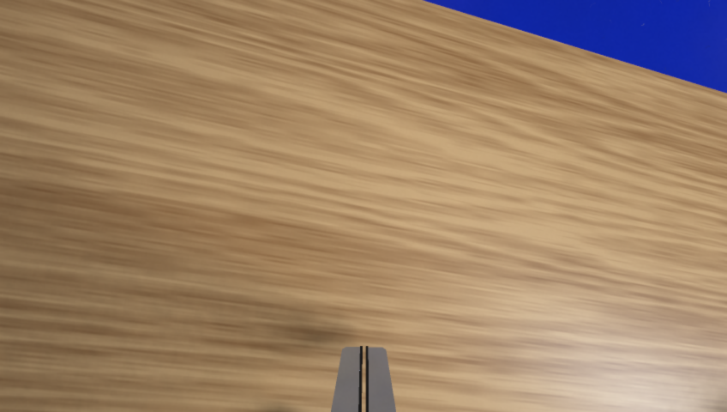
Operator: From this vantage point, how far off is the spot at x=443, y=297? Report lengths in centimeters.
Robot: 12 cm
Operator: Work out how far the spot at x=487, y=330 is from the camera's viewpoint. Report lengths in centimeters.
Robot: 12 cm
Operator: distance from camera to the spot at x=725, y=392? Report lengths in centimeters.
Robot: 14 cm
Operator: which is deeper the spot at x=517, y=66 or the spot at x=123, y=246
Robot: the spot at x=517, y=66
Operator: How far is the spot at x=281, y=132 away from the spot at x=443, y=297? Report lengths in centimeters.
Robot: 9 cm
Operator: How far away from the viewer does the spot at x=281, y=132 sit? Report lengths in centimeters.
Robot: 12 cm
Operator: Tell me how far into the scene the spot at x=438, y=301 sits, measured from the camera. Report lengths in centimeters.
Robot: 12 cm
